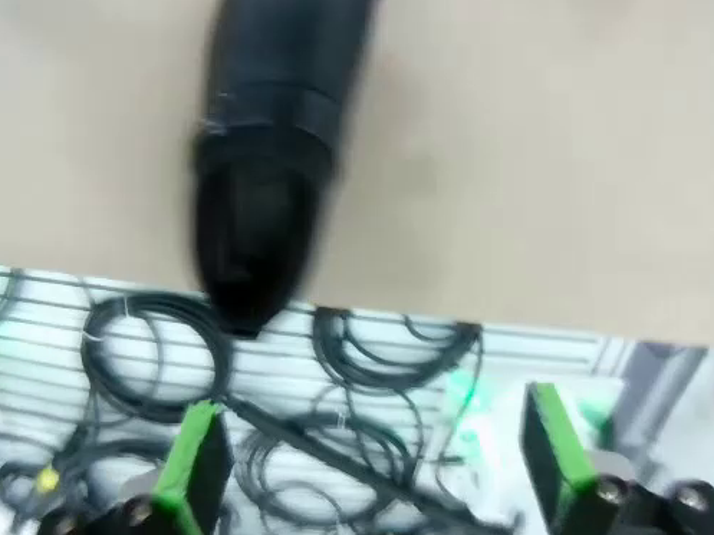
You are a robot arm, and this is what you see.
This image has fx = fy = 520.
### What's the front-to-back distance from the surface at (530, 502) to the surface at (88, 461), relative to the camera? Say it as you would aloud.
nine centimetres

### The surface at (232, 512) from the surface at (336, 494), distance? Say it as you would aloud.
fifteen centimetres

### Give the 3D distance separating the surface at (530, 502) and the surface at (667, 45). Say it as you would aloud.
forty-four centimetres

